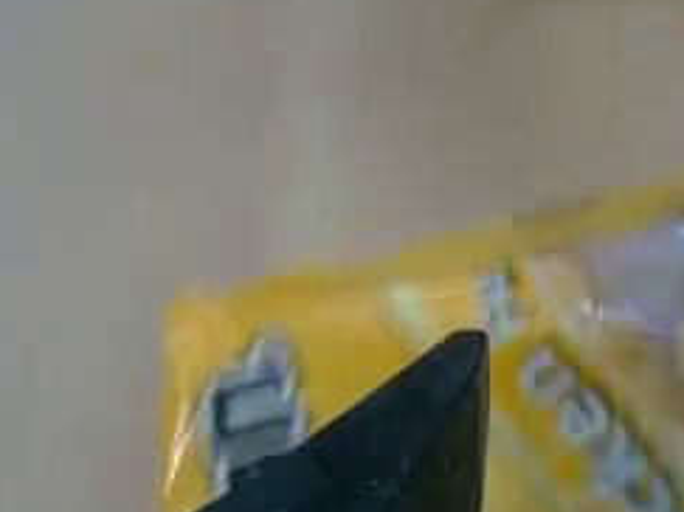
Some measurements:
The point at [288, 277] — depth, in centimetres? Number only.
16.4
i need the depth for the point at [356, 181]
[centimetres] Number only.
17.7
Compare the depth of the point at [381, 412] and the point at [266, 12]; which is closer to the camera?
point at [381, 412]
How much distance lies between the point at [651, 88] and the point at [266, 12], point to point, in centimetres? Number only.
8.5
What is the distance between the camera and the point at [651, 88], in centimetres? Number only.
16.7
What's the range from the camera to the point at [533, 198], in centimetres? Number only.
16.5
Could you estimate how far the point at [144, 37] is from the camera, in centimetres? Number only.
20.8
